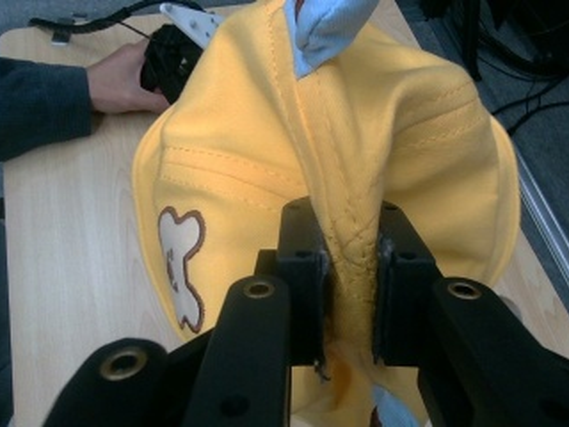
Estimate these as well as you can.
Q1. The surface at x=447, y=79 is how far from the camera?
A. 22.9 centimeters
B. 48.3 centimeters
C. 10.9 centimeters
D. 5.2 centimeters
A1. C.

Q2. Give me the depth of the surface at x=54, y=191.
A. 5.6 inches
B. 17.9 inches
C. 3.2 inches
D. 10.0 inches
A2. B.

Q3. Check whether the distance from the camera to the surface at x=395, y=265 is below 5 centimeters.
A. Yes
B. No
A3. B.

